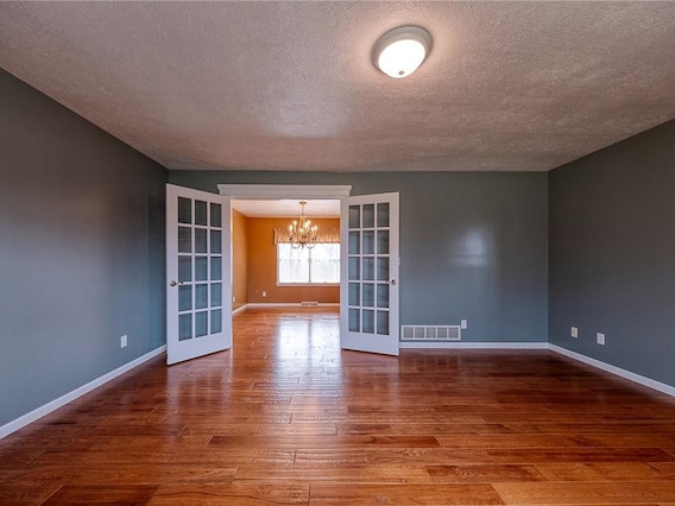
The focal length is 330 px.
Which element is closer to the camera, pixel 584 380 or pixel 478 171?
pixel 584 380

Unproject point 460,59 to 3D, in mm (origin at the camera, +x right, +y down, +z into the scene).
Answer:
(735, -1154, 1974)

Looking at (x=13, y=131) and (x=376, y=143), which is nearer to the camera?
(x=13, y=131)

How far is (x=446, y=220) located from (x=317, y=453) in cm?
340

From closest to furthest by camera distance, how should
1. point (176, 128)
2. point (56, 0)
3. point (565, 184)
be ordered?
point (56, 0), point (176, 128), point (565, 184)

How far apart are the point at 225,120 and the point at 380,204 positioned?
2.14 meters

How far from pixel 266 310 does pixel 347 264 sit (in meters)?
4.16

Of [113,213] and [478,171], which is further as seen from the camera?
[478,171]

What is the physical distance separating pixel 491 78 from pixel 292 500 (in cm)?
274

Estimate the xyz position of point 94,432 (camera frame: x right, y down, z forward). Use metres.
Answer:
(-1.66, 1.23, 2.23)

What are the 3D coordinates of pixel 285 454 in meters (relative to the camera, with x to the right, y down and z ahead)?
(-0.32, 1.23, 2.00)

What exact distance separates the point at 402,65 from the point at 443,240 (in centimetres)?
299

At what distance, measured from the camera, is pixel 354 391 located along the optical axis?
2.95 metres

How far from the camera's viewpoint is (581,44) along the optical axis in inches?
72.7

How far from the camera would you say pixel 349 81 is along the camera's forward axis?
2.20 meters

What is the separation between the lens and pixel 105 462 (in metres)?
1.92

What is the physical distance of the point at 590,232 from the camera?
3.81 meters

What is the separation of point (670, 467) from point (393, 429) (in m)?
1.56

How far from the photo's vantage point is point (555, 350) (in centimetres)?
430

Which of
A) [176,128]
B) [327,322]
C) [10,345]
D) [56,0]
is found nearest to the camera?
[56,0]

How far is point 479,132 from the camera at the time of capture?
313 cm

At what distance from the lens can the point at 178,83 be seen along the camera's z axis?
2.23m

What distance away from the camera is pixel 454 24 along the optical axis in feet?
5.52
